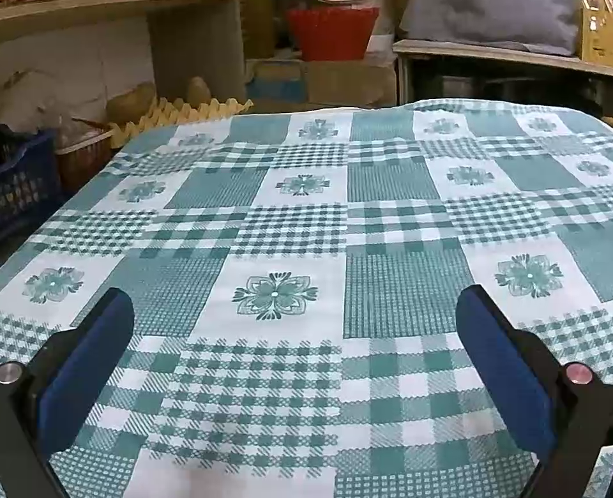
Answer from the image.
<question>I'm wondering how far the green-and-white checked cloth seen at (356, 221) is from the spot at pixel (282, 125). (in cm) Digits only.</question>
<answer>24.5</answer>
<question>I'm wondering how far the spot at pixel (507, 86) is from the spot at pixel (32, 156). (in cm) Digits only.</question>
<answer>119.6</answer>
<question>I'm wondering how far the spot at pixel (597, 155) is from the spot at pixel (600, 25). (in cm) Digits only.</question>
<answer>57.2</answer>
